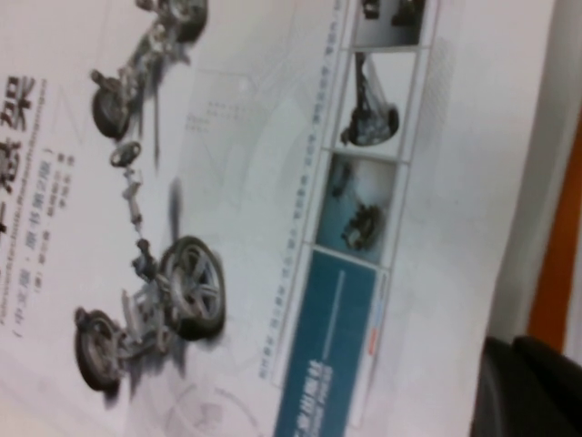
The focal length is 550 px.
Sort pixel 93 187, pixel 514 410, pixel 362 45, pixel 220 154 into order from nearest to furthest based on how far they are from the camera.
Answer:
pixel 514 410
pixel 362 45
pixel 220 154
pixel 93 187

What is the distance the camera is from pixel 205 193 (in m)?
0.173

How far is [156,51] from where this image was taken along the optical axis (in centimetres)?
18.9

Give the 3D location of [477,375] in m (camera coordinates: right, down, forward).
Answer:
(0.038, 0.029, 0.113)

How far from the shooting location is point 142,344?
188 mm

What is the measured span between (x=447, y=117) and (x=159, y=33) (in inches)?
4.30

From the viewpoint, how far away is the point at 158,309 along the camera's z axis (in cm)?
18.4

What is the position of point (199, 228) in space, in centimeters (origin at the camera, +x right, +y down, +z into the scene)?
(-2.8, -0.1, 17.5)

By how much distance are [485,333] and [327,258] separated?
43mm

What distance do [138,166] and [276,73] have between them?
6.4 centimetres

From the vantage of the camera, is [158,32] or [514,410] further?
[158,32]

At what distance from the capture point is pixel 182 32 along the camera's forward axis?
182mm

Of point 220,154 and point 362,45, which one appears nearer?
point 362,45

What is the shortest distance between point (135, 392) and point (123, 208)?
0.210 ft

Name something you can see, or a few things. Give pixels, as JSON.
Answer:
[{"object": "orange-edged book", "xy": [555, 256]}]

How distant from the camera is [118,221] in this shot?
0.650ft

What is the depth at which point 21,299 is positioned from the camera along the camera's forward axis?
23.0cm

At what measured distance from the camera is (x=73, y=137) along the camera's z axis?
0.215 metres
